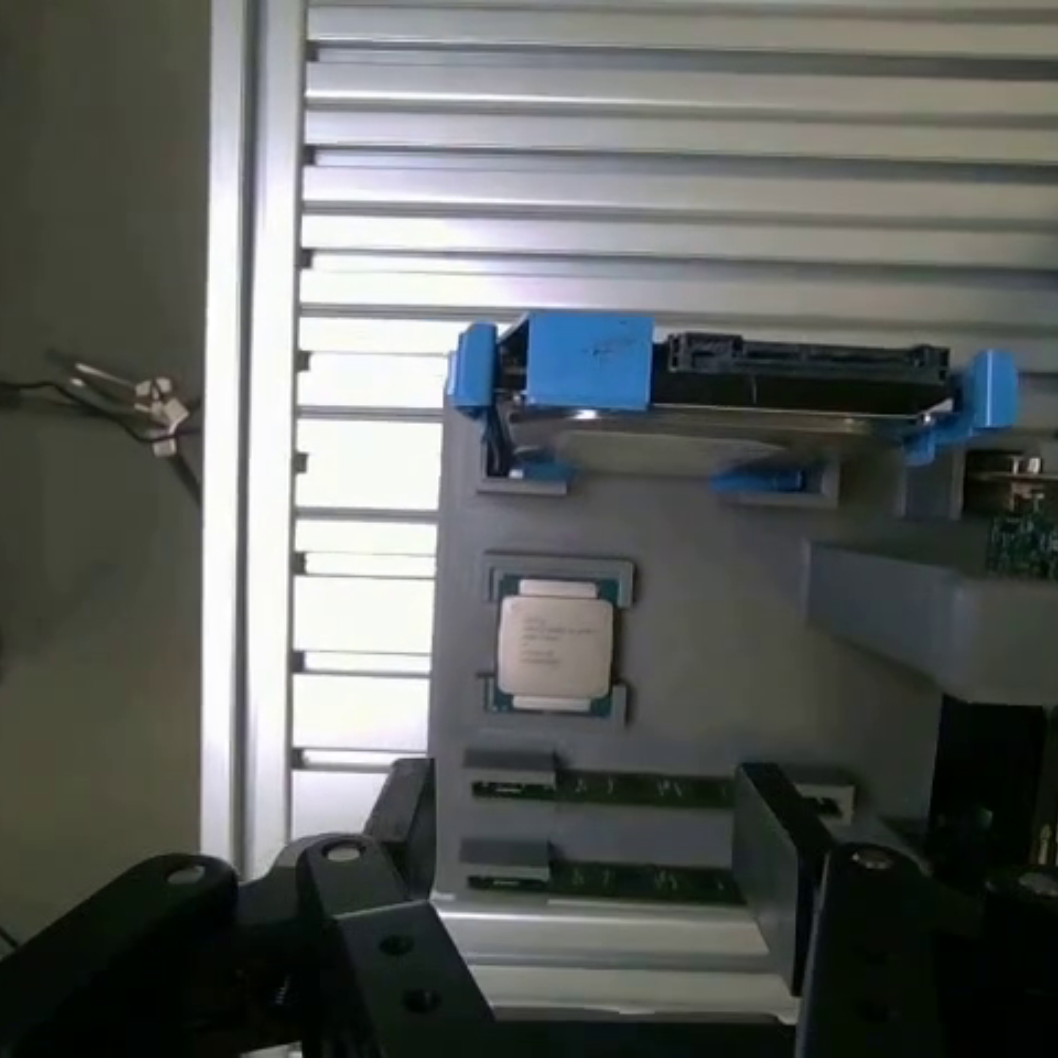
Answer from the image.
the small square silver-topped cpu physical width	1.6 inches
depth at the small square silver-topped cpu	12.8 inches
